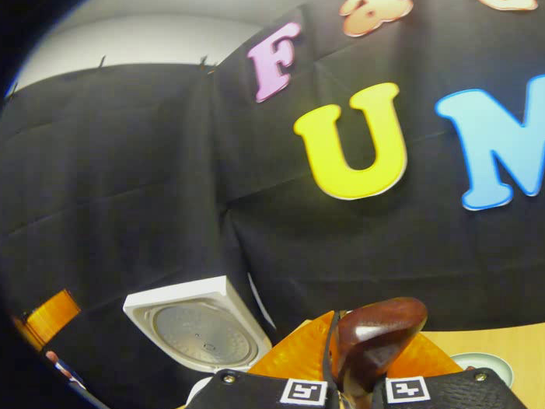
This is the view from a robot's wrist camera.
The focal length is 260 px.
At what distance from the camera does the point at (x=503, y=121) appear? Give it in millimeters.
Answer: About 313mm from the camera.
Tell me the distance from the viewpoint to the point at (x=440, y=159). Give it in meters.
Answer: Its depth is about 0.44m.
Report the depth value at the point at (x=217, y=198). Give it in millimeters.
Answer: Depth: 979mm.
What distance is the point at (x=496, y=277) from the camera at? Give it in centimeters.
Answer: Looks like 36cm.
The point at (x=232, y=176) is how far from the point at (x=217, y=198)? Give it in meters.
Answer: The distance is about 0.11m.
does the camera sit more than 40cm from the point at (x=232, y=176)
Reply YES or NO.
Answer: YES
